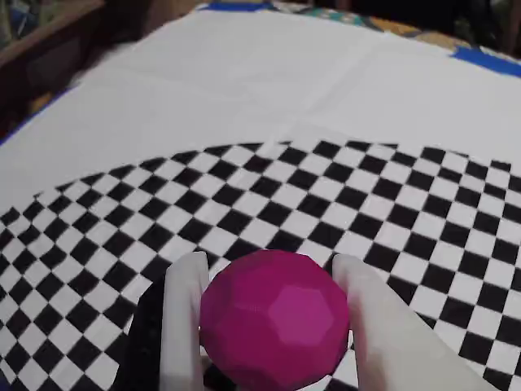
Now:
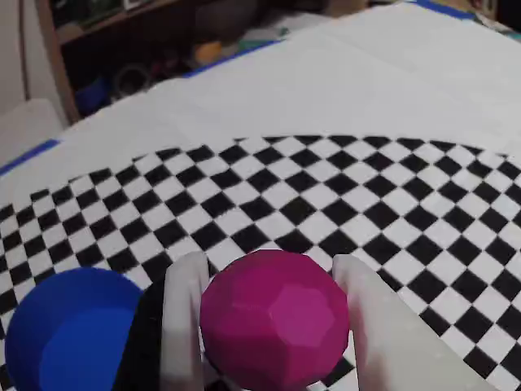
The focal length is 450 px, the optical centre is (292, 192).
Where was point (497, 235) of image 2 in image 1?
[282, 229]
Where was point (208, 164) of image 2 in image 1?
[17, 225]
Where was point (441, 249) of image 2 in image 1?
[220, 258]
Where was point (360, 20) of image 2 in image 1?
[150, 43]
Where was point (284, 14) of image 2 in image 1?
[105, 49]
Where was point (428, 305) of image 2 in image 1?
hidden
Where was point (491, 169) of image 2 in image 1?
[273, 162]
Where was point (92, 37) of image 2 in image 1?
out of view
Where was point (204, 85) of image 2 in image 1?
[14, 149]
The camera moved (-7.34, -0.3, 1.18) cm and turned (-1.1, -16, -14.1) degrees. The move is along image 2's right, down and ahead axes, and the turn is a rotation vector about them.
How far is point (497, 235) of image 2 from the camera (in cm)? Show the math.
Same point in image 1: (282, 229)
Lens distortion: too large to triangulate
Depth by eye ≈ 28.6 cm
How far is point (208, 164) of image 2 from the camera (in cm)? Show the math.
Same point in image 1: (17, 225)
Lens distortion: too large to triangulate
Depth by eye ≈ 35.3 cm
